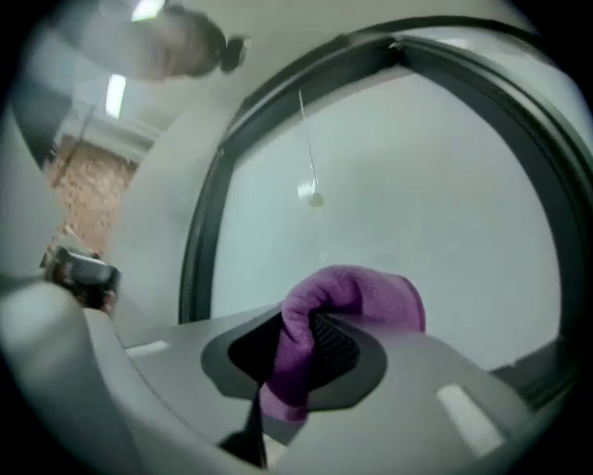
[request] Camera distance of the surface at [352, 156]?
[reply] Its depth is about 0.247 m.
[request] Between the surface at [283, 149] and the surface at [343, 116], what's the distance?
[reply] About 0.198 m apart.
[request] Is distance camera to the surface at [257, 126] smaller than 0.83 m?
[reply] Yes
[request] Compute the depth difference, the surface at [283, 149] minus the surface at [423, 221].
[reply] The surface at [283, 149] is farther by 0.245 m.
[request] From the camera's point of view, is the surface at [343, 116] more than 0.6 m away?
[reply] No
